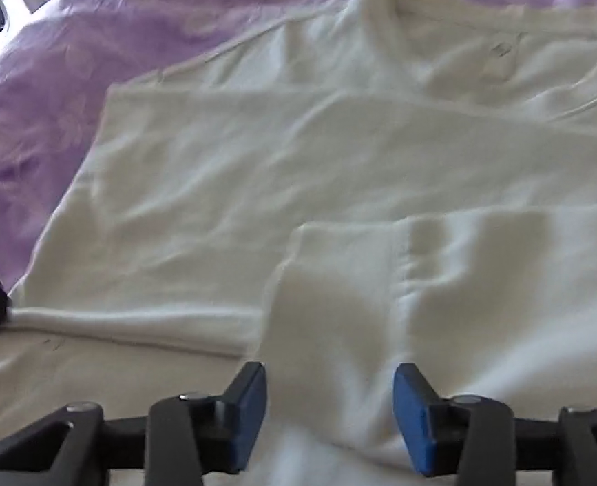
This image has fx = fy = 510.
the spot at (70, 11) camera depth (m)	0.435
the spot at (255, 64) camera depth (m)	0.334
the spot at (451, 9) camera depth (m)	0.303
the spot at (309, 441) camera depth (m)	0.187
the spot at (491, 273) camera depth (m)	0.209
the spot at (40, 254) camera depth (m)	0.273
